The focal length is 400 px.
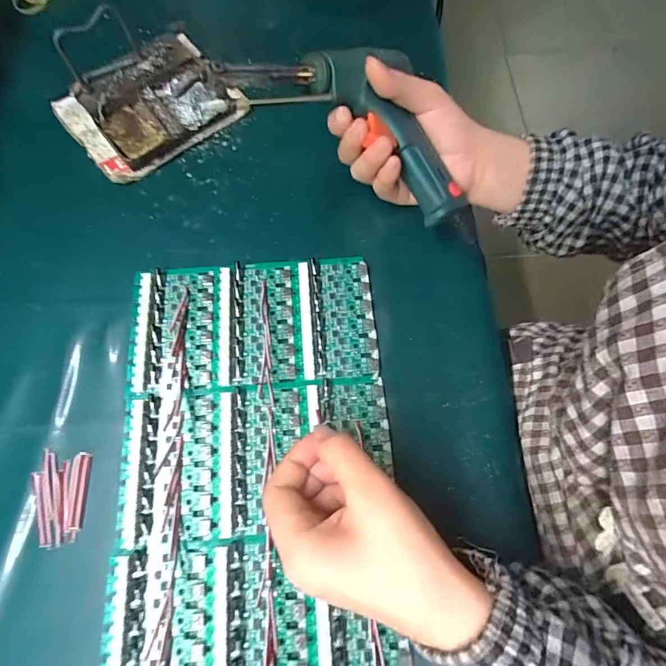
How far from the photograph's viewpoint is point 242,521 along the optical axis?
27.0 cm

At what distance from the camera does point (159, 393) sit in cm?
29.9

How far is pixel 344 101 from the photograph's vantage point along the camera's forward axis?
290mm

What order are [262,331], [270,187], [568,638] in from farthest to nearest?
[270,187], [262,331], [568,638]

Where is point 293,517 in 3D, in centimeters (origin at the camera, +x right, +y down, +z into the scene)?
(-2.1, 9.7, 21.2)

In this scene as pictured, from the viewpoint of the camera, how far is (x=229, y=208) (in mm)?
356

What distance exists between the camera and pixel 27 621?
255mm

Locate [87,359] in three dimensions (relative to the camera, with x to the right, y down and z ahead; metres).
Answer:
(-0.189, 0.021, 0.310)

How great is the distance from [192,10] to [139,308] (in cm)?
33.4

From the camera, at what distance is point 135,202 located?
1.163 ft

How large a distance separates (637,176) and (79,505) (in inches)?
19.41

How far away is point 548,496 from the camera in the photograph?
28.7cm

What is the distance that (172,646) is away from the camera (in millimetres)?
248

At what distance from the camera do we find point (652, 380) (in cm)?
20.1

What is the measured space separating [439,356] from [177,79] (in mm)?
352

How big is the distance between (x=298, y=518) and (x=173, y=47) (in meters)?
0.42

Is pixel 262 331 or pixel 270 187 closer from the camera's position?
pixel 262 331

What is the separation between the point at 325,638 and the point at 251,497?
0.315 ft

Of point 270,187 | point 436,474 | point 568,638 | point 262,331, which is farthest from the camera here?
point 270,187

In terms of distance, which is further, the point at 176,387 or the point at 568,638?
the point at 176,387

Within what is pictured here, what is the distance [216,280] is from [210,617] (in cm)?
23.3

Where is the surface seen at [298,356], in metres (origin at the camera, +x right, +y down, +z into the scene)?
(-0.026, 0.018, 0.310)

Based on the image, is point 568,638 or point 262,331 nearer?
point 568,638
